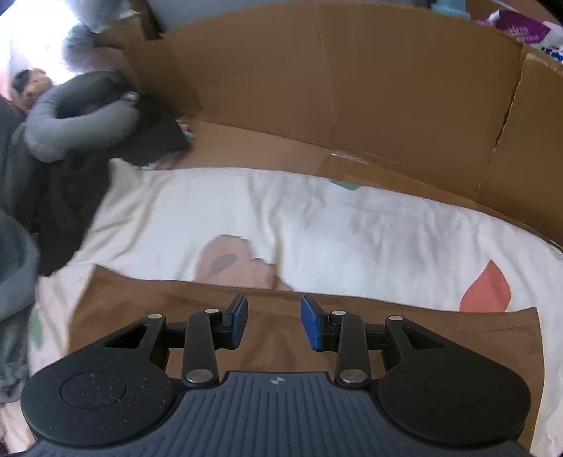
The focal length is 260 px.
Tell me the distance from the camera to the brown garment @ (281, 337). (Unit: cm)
21.8 cm
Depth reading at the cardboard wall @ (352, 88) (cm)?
25.1 cm
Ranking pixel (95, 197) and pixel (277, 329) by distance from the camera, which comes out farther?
Pixel (95, 197)
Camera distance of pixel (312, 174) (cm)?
34.0 cm
